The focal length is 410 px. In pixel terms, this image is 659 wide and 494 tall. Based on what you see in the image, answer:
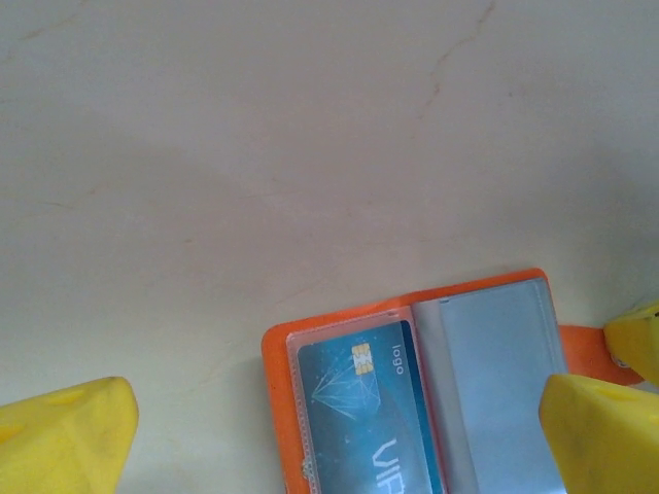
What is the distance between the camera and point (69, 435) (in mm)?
74

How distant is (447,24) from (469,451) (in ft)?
0.688

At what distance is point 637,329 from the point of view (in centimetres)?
17.5

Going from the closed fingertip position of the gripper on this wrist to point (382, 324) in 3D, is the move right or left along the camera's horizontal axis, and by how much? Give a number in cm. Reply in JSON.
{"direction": "right", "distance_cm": 1.9}

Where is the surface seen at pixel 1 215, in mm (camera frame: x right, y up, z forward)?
(-128, 12, 156)

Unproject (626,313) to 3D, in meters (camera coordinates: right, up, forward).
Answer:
(0.157, -0.035, 0.212)

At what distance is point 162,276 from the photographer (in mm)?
165

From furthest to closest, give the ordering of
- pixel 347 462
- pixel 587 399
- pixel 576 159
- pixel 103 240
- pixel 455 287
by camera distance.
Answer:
pixel 576 159 → pixel 455 287 → pixel 103 240 → pixel 347 462 → pixel 587 399

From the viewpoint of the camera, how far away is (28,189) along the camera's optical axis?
159 millimetres

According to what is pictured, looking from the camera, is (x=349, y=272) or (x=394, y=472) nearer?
(x=394, y=472)

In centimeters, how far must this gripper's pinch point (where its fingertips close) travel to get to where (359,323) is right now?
6.4

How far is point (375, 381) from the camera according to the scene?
0.150 meters

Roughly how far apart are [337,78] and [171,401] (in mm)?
162

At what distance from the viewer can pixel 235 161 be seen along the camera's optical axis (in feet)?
0.589

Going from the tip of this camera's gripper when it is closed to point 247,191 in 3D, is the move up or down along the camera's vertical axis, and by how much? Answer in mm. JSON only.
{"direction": "up", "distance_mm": 59}

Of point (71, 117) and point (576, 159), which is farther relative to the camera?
point (576, 159)

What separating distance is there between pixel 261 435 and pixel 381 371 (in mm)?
58

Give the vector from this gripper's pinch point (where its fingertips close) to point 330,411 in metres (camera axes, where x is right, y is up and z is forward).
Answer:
(-0.002, -0.023, 0.049)

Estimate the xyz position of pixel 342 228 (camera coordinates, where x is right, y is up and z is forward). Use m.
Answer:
(0.006, 0.008, 0.186)

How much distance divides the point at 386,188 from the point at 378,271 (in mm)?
40

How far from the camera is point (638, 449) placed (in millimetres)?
64

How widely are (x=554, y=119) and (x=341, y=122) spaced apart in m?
0.123

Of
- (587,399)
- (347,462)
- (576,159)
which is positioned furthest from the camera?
(576,159)

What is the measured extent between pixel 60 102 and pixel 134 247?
0.069m

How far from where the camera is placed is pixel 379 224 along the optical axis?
0.190 meters

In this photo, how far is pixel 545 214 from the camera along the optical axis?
0.211 meters
